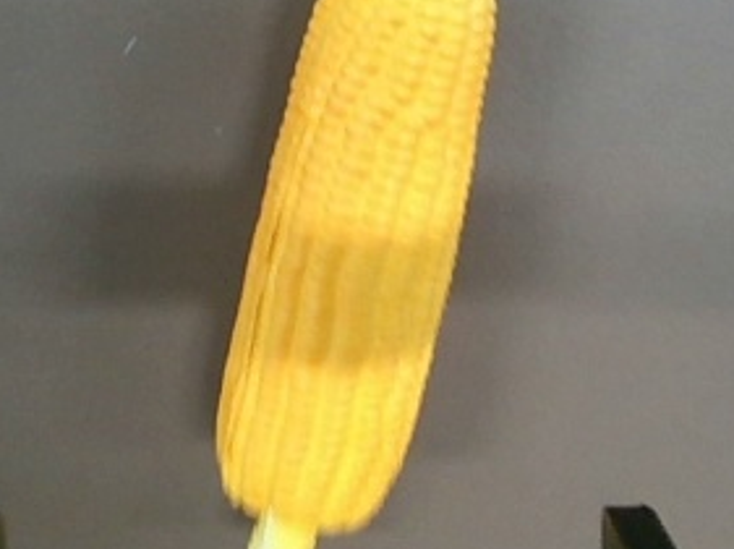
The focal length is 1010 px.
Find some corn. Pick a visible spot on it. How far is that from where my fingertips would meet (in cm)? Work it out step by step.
Where the fingertips would meet: at (308, 521), depth: about 16.4 cm
Corn: at (372, 168), depth: about 22.1 cm
Forward = object depth - fingertip depth = 22.1 - 16.4 = 5.7 cm
Right of the fingertips: about 1.0 cm
Down from the fingertips: about -5.6 cm
Total distance = sqrt(forward^2 + right^2 + down^2) = sqrt(5.7^2 + 1.0^2 + (-5.6)^2) = 8.1 cm
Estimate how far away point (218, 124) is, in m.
0.268
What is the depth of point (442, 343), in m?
0.286
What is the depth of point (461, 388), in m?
0.290
